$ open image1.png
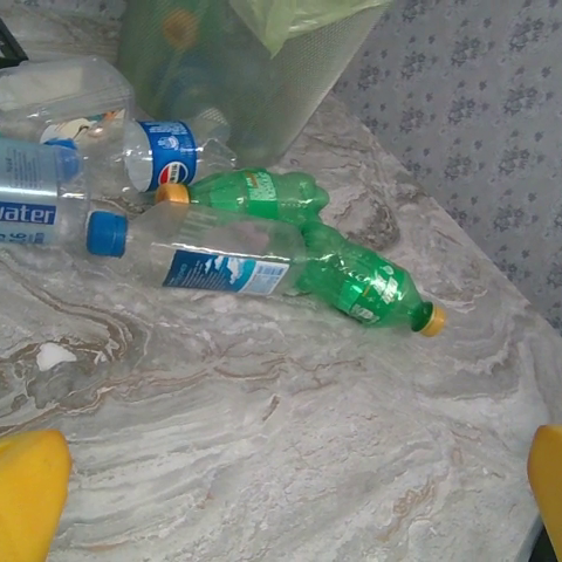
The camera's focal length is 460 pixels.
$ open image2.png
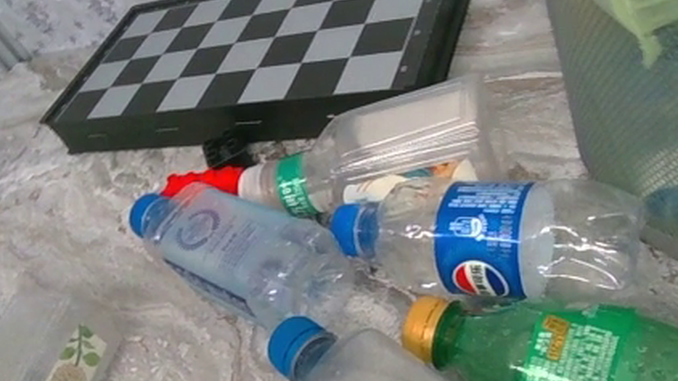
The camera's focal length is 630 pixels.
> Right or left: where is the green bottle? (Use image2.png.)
right
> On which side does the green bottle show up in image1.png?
right
